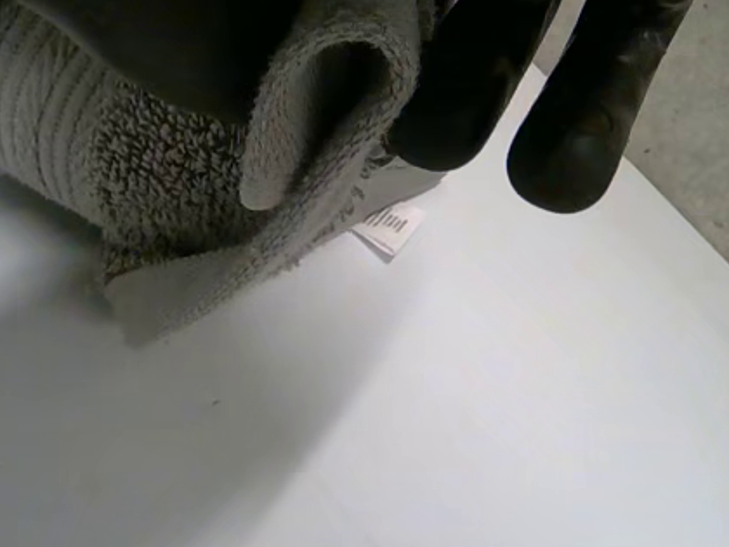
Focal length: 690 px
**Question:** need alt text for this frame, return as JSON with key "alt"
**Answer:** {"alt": "Close-up of dark gripper fingers by a bunched grey terry cloth with a small tag, above a plain white surface"}

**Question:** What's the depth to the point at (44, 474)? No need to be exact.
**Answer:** Roughly 6 inches from the viewpoint.

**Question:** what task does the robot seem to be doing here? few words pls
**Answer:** Handling or folding a towel

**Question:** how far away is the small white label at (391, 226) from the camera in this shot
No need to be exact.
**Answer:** The camera is 12 inches from the small white label at (391, 226).

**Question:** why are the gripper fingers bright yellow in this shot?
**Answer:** They aren't yellow; the fingers in view are black.

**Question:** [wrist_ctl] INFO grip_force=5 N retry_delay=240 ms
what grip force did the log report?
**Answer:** The log reported a grip force of 5 N.

